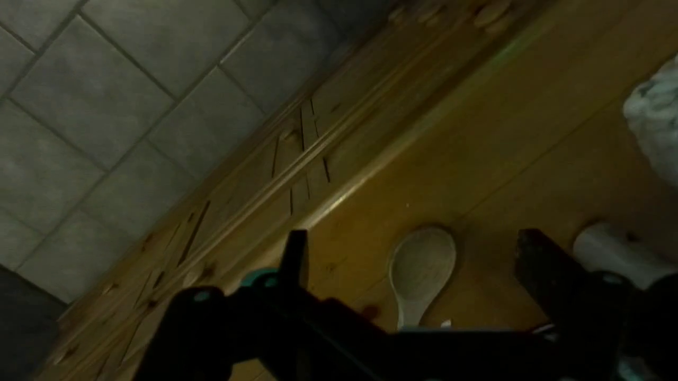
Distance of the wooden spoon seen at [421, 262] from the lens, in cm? approximately 31.9 cm
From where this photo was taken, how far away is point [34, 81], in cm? approximately 98.2 cm
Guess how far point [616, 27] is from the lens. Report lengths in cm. approximately 26.3 cm
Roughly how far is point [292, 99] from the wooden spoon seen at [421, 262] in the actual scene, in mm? approximately 754 mm
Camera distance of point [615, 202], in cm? approximately 32.7 cm
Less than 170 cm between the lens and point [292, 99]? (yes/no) yes
